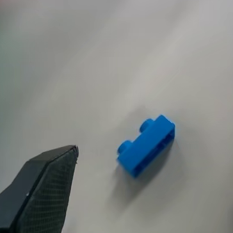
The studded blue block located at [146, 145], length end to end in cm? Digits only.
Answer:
3
